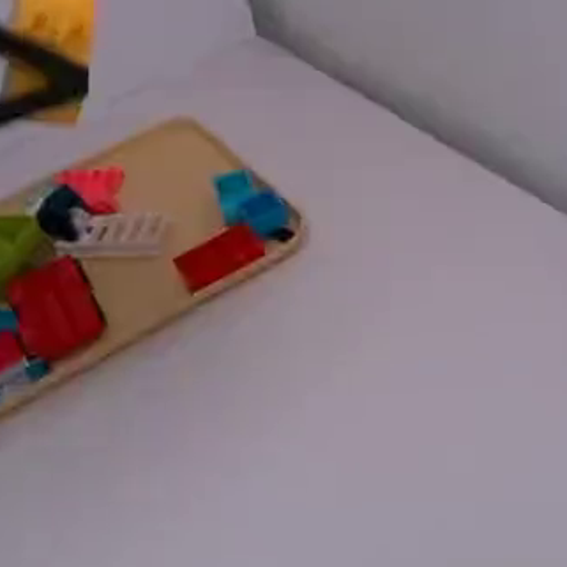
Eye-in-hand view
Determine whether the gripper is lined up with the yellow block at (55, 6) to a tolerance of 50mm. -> No
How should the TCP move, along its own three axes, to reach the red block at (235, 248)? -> 37mm to the left / 198mm down / 401mm forward
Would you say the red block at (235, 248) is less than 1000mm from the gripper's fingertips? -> Yes
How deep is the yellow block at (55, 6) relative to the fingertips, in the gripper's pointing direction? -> 207mm
